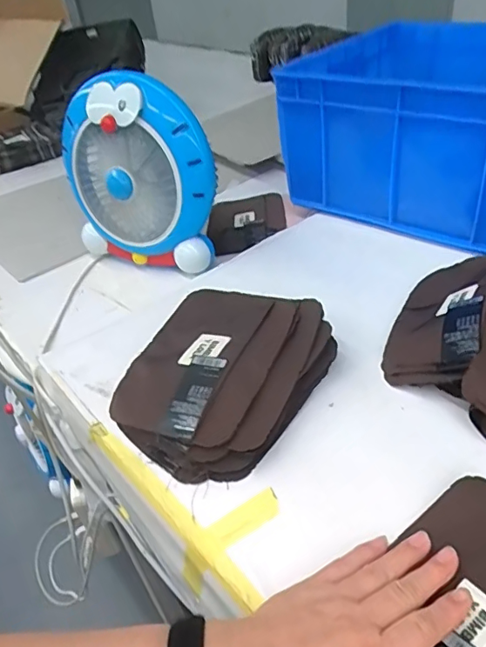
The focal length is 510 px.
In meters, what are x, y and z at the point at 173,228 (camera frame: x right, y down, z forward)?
(-0.096, -0.133, 0.715)

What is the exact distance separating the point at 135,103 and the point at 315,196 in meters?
0.307

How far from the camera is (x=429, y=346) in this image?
49.2cm

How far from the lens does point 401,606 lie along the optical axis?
32.5 centimetres

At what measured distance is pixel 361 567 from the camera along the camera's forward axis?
0.351m

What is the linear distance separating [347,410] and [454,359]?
0.352 ft

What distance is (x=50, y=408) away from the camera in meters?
0.573

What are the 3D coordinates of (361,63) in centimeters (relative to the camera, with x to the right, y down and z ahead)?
(20.3, -44.8, 88.1)

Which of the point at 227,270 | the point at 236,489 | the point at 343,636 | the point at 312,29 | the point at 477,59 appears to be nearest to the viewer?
the point at 343,636

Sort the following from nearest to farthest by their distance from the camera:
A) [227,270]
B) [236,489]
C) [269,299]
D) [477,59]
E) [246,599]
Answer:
[246,599]
[236,489]
[269,299]
[227,270]
[477,59]

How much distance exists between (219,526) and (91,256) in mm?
537

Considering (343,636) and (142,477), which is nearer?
(343,636)

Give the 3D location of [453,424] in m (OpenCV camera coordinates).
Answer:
(0.187, 0.090, 0.455)

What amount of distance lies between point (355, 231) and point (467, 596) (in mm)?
519

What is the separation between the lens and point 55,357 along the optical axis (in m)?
0.590

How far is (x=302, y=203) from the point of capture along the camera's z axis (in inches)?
33.46

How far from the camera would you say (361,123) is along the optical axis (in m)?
0.710

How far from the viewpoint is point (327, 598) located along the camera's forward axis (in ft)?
1.071

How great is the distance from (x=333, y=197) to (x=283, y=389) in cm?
42.7

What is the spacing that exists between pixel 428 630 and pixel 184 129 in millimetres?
576

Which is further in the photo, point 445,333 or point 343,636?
point 445,333

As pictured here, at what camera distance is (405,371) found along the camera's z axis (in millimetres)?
496
